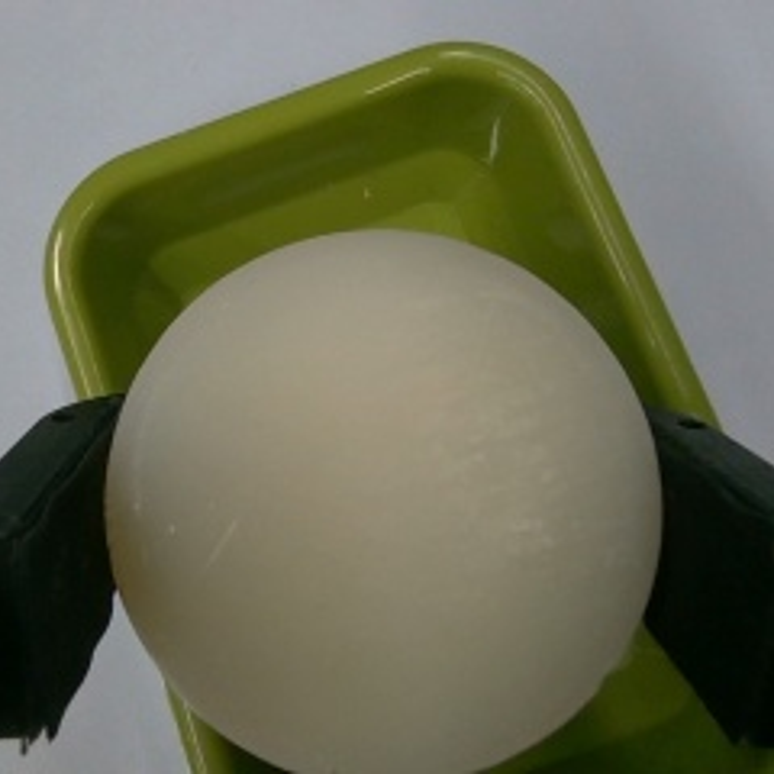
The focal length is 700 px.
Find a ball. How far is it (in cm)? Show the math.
Location: (385, 498)
Endpoints: (108, 501), (659, 501)
Apparent size = 659 - 108 = 551 px
Actual size ≈ 6.1 cm
Depth = focal length · actual size / apparent size = 700 · 6.1 / 551 = 7.7 cm
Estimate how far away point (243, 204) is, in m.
0.129
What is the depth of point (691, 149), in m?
0.147
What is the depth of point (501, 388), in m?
0.073
